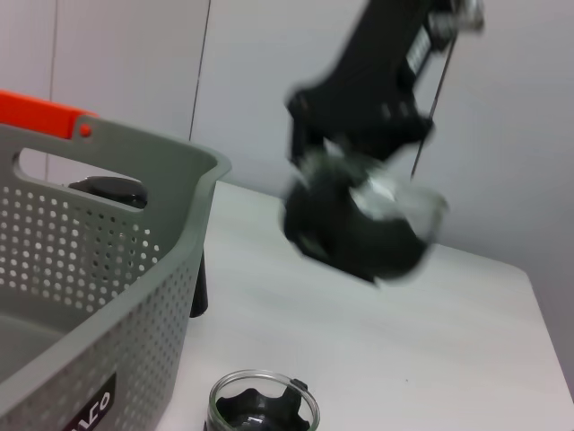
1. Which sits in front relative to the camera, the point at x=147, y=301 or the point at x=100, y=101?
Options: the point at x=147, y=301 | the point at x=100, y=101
the point at x=147, y=301
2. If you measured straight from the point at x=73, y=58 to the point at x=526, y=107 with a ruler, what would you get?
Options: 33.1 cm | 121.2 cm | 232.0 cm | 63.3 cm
63.3 cm
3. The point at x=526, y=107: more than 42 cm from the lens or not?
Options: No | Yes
Yes
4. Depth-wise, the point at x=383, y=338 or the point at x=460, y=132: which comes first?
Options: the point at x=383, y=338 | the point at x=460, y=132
the point at x=383, y=338
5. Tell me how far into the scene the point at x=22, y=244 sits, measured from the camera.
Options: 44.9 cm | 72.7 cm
44.9 cm
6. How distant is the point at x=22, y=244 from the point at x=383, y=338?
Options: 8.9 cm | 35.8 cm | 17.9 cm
35.8 cm
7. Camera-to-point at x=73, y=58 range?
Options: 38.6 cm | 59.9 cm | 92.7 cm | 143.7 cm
59.9 cm
